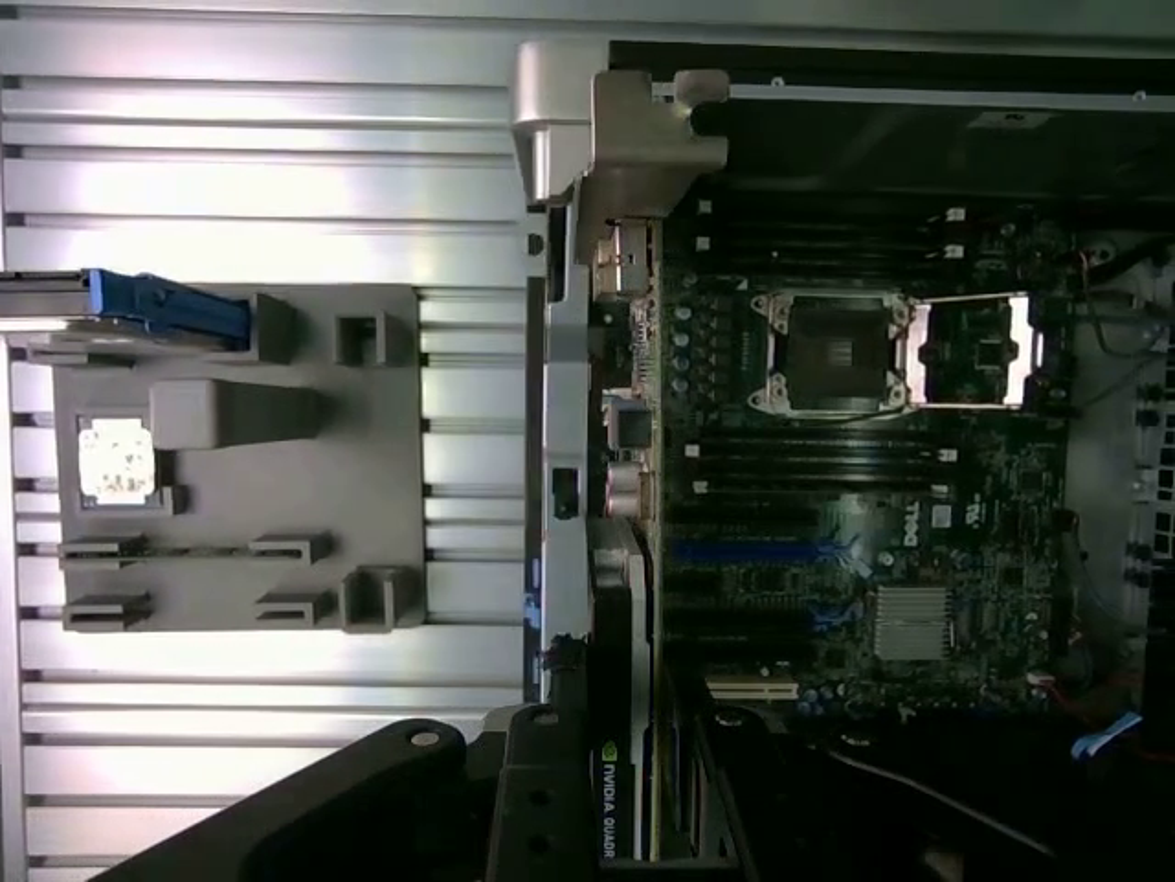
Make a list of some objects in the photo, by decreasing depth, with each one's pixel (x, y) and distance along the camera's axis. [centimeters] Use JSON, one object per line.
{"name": "green motherboard", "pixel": [825, 541], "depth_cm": 42.9}
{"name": "silver cpu chip", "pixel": [116, 456], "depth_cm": 42.1}

